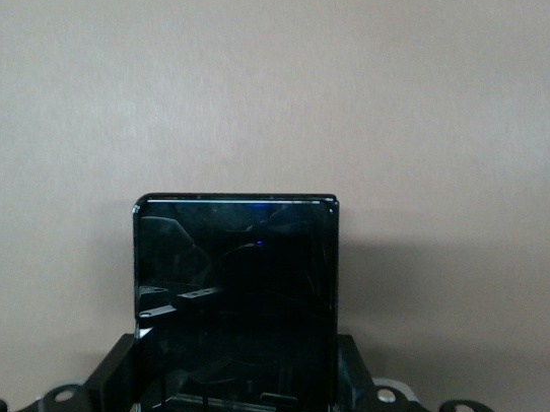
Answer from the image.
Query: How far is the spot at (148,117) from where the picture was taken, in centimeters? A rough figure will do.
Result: 16
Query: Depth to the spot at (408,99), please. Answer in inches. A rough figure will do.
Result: 7
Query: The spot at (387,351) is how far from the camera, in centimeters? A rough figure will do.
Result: 17
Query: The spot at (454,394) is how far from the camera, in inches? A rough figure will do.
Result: 7
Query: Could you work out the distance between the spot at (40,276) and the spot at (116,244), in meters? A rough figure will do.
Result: 0.03
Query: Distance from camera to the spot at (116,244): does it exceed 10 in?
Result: no
